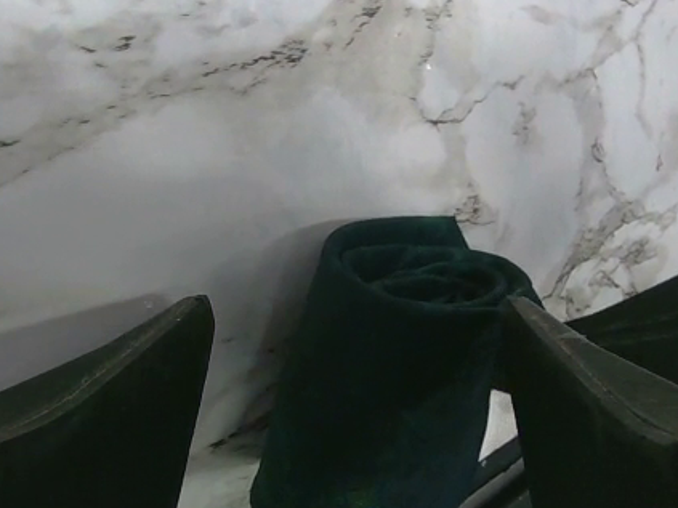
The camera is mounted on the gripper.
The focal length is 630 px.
What depth would a depth sensor at the camera report for the surface at (64, 300)? A rough figure will do. Reply in plain English.
=> It's roughly 144 mm from the lens.
What is the distance between the surface at (476, 44) and the surface at (64, 300), measured point to point? A rough figure will do. Reply in plain English.
=> 153 mm or so.
the depth at the surface at (468, 149)? A rough figure will do. Reply in plain English.
=> 221 mm from the camera.
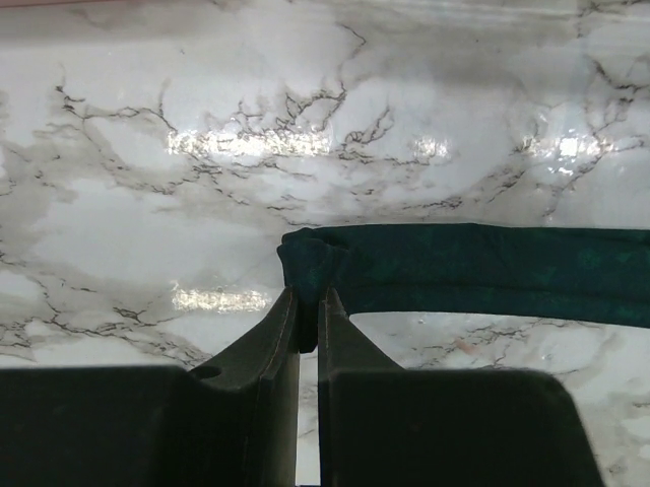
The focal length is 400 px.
What depth would a depth sensor at the camera report for the surface at (94, 309)? A rough figure will do. Reply in plain English.
=> It's roughly 220 mm from the lens.
What is the distance between the surface at (80, 327) and the surface at (26, 322), measured point to point? A rough figure will do. Reply in plain English.
=> 31 mm or so.
the depth at the surface at (80, 327)? A rough figure will do. Reply in plain English.
=> 222 mm from the camera.
